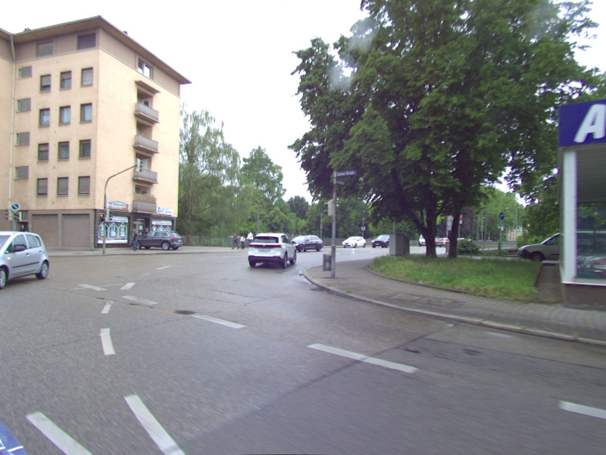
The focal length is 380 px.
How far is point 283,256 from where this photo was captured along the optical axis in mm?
17553

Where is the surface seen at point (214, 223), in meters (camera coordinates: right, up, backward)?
(-12.53, 0.55, -52.95)

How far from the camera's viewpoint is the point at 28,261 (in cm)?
1117

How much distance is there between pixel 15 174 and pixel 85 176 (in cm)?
784

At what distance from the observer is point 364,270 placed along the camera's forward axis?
17484 mm

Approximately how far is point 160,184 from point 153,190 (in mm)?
1401

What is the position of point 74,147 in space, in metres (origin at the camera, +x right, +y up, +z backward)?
(-18.49, 6.27, -29.71)

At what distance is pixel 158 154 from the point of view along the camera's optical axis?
116 ft

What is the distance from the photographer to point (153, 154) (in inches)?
1386

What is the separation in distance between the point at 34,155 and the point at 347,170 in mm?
28790

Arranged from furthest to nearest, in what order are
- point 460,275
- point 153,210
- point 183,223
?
point 183,223
point 153,210
point 460,275

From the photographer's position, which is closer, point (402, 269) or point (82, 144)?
point (402, 269)

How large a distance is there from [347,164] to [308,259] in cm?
1084

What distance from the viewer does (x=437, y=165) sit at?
17.2 m

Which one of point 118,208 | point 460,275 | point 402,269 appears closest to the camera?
point 460,275

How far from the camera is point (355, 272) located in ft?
54.7

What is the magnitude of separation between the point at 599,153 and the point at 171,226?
36.4m

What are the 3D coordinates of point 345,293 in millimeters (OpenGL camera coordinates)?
(1203, -1816, -10845)

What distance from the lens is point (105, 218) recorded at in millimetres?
26710

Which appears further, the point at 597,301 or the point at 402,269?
the point at 402,269

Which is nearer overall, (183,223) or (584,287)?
(584,287)

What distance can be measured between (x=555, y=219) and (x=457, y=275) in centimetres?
2475

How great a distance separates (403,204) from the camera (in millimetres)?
20687
